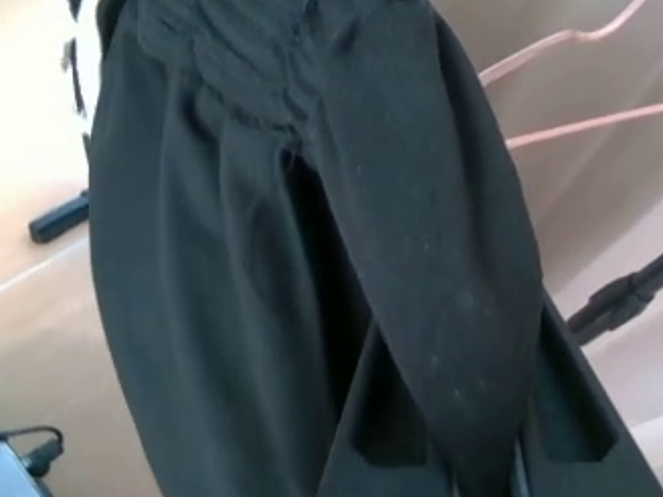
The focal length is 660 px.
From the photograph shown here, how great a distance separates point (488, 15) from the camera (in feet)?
2.58

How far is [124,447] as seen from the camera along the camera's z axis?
113.5cm

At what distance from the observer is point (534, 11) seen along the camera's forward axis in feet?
2.38

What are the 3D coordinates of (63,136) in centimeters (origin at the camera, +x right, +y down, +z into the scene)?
(-52.4, -21.9, 137.5)

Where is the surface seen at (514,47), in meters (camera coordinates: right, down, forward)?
(0.222, -0.242, 0.783)

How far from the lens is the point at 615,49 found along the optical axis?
0.67 meters

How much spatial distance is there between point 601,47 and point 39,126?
43.65 inches

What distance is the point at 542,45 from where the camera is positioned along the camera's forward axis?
2.280ft

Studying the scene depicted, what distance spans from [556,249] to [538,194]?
0.268ft

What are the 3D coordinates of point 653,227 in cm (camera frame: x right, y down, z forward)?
(35.9, -2.4, 69.2)

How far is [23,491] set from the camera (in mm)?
859

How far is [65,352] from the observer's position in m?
1.19

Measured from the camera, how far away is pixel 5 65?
1.42 metres

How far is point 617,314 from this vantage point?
0.47 metres

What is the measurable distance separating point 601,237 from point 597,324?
1.036ft
